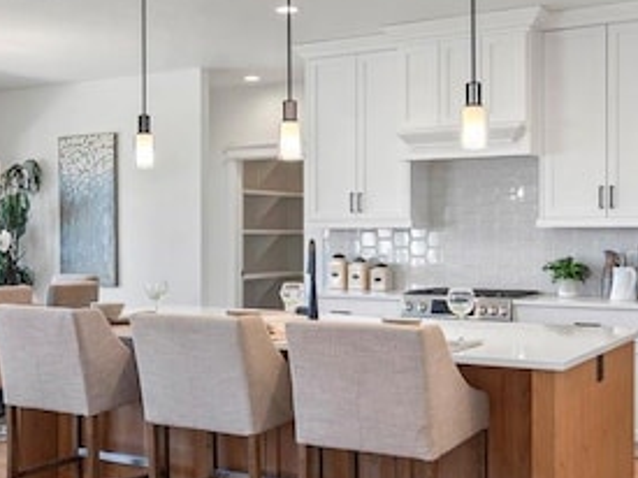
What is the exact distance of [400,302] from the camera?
6164mm

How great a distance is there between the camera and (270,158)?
8.32 meters

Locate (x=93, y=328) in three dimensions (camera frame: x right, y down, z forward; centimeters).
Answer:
(-86, 34, 358)

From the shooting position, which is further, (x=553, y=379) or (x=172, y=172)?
(x=172, y=172)

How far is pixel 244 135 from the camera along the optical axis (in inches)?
327

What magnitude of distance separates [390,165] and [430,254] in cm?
69

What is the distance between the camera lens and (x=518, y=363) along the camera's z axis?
289cm

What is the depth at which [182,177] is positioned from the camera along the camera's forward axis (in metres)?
7.68

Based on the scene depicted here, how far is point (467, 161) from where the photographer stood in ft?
21.2

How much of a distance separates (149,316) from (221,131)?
5.24m

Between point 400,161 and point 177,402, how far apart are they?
3283 millimetres

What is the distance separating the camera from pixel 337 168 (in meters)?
6.54

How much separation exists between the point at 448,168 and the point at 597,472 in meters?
3.40

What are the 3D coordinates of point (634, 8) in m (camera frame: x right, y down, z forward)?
(1.80, -1.32, 5.55)

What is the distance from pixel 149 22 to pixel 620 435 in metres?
3.82

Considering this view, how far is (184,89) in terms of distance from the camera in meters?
7.67

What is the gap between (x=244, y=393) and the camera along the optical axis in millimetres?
3205

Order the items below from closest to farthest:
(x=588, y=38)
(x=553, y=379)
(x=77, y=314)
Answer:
(x=553, y=379), (x=77, y=314), (x=588, y=38)

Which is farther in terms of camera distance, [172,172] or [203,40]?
[172,172]

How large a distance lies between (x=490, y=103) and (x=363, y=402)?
3.23 m

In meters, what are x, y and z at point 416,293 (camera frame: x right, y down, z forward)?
(0.61, 0.34, 6.03)

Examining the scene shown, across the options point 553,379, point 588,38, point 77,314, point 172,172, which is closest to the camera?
point 553,379

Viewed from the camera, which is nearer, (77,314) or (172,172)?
(77,314)
